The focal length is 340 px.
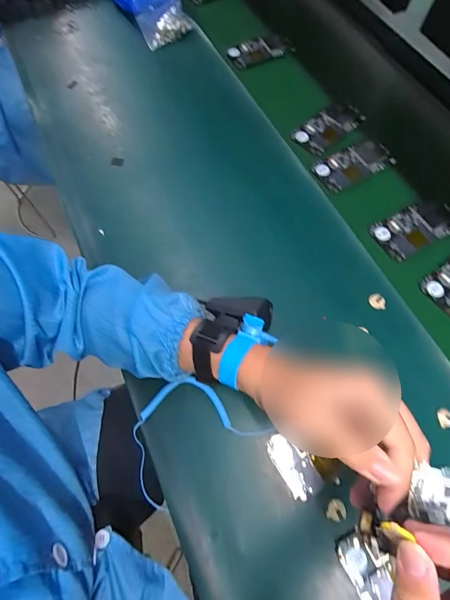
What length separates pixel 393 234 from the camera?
48.1cm

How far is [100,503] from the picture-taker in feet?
1.573

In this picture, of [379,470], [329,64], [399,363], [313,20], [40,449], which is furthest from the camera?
[329,64]

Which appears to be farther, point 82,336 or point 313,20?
point 313,20

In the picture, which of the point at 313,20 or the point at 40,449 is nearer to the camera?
the point at 40,449

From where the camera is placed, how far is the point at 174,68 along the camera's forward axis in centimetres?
60.3

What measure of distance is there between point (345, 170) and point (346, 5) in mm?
334

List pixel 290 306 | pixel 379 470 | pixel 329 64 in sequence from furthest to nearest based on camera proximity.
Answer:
pixel 329 64 > pixel 290 306 > pixel 379 470

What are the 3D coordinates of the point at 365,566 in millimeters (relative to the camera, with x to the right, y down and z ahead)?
(137, 259, 327)

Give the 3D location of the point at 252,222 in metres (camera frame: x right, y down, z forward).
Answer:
(0.045, -0.127, 0.548)

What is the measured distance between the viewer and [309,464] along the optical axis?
361 mm

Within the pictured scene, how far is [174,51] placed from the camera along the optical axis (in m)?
0.629

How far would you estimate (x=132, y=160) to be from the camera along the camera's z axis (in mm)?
572

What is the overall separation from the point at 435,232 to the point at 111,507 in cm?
61.5

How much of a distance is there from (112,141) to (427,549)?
63.9cm

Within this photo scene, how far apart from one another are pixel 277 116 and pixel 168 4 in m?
0.311

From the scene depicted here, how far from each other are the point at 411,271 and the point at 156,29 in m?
0.649

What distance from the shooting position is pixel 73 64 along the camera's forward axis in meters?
0.629

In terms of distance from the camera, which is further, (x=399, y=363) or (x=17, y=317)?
(x=399, y=363)

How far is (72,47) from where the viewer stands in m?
0.646

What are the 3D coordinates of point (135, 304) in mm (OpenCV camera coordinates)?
(-91, 5, 343)

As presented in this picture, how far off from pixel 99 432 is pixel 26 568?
0.872 feet

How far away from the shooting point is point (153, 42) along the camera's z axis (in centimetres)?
63.1
